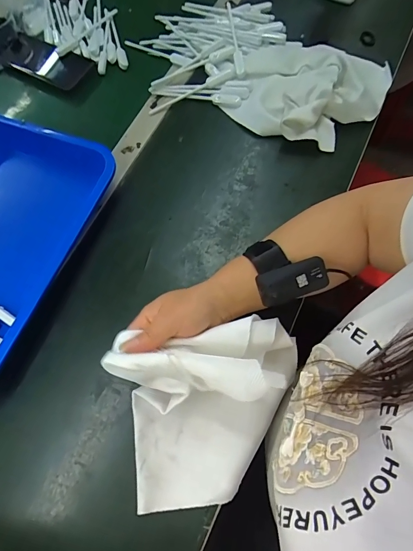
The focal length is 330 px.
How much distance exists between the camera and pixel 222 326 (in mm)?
340

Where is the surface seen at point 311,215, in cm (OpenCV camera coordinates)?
(12.0, -6.8, 38.2)

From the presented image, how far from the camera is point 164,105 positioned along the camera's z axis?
52.5cm

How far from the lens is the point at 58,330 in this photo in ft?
1.382

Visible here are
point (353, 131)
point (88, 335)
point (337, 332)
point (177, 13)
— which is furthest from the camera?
point (177, 13)

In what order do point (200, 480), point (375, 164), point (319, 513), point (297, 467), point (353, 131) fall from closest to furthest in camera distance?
1. point (319, 513)
2. point (297, 467)
3. point (200, 480)
4. point (353, 131)
5. point (375, 164)

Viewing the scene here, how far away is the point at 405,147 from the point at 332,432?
4.344 ft

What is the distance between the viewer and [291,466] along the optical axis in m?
0.290

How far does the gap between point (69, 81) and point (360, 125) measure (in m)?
0.466

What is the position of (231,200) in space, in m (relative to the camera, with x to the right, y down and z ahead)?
(0.034, -0.104, 0.462)

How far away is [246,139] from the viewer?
19.51 inches

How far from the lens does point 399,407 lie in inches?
9.65

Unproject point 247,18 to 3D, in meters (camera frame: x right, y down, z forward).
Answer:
(0.069, -0.437, 0.569)

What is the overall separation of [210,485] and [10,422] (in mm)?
232

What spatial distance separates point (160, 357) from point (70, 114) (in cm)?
47.5

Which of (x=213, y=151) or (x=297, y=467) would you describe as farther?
(x=213, y=151)

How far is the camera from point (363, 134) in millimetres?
487

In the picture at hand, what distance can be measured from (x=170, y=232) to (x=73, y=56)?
15.56 inches

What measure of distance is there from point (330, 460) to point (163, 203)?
351mm

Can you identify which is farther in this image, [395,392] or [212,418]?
[212,418]

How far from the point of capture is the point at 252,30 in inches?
21.99

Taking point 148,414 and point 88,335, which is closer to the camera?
point 148,414

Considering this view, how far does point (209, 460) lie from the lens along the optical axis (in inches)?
13.93
